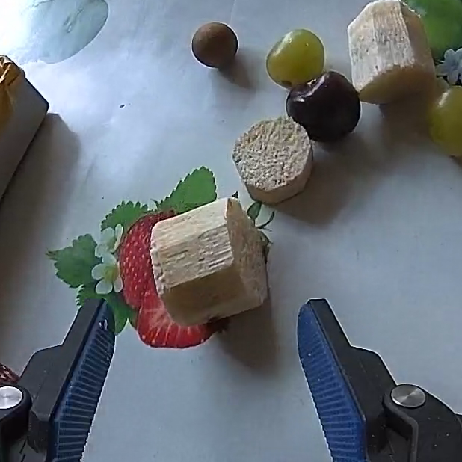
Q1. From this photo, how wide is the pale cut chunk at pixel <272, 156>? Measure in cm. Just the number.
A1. 2.9

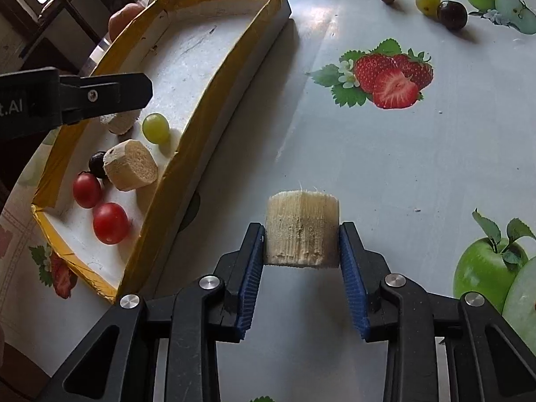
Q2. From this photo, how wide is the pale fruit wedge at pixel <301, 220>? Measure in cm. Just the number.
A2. 3.1

